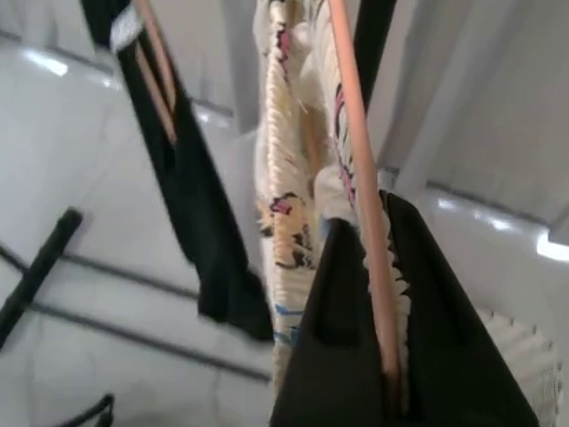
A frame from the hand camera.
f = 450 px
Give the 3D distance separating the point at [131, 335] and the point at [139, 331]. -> 0.8 in
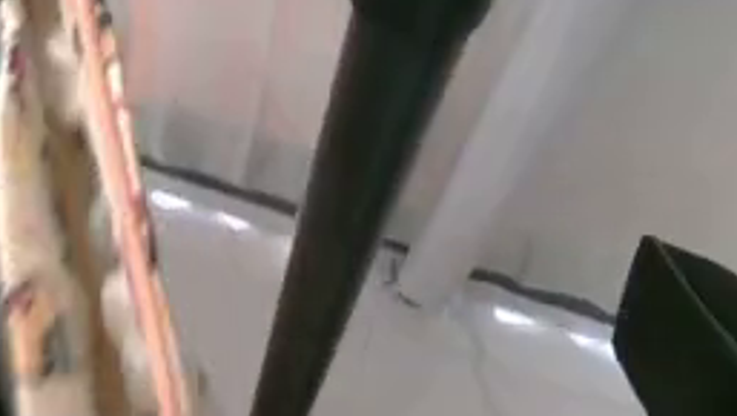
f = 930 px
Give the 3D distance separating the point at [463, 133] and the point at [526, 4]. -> 7.7 in
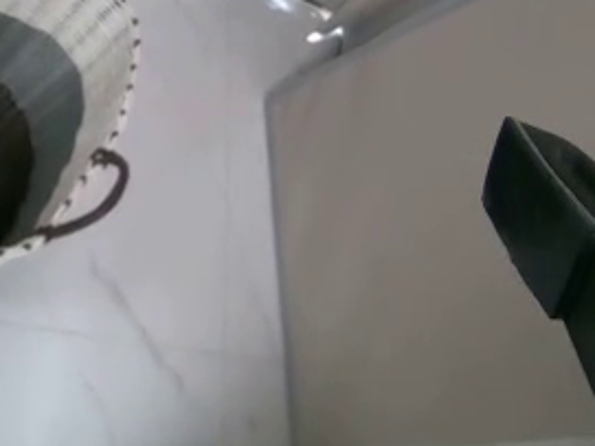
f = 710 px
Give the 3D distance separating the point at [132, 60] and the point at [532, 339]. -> 28.8 in
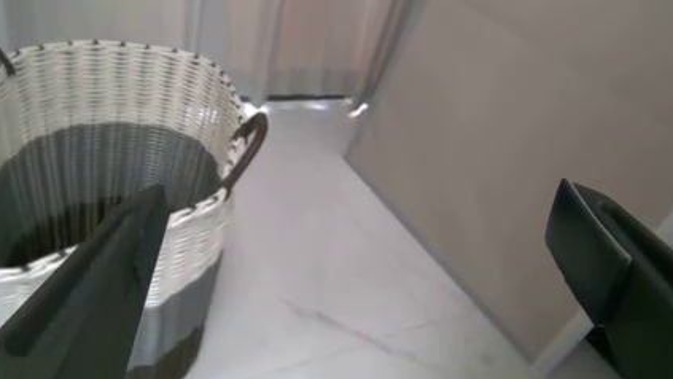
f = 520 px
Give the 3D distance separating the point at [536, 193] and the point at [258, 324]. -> 25.3 in
